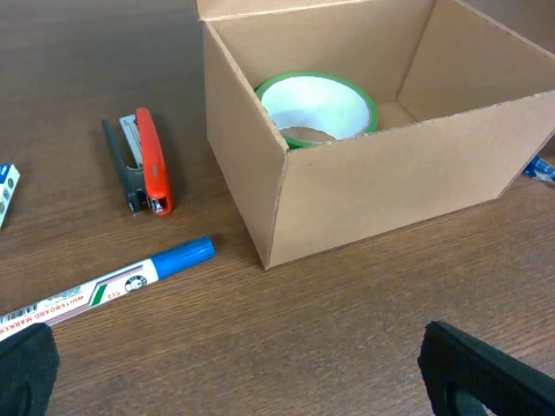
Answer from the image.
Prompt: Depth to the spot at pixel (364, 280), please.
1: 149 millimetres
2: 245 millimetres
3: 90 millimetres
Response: 2

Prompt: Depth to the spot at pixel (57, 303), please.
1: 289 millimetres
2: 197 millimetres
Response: 2

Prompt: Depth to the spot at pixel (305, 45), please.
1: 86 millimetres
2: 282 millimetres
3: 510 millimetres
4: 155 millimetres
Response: 2

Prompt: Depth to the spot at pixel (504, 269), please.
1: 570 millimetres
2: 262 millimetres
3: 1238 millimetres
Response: 2

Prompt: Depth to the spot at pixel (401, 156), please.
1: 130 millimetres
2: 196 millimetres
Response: 2

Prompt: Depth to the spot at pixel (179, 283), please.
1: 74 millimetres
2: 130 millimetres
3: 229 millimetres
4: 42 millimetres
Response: 3

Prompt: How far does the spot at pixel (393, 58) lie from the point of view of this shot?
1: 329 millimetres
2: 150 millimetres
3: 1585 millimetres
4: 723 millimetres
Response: 1

